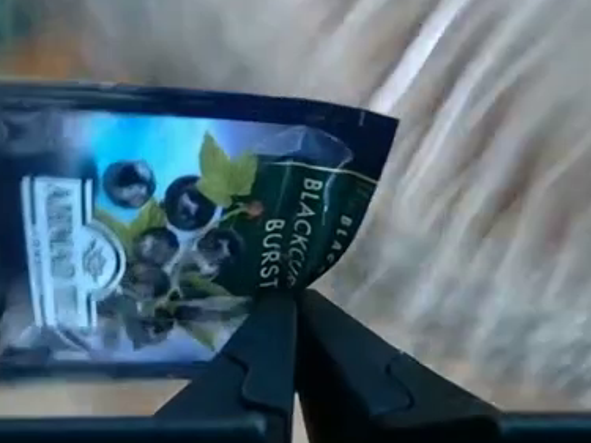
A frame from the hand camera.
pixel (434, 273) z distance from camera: 5 inches.
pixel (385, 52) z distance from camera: 4 inches.
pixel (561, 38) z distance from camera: 5 inches.
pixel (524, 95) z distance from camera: 5 inches.
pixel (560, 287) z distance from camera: 5 inches.
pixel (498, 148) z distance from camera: 5 inches.
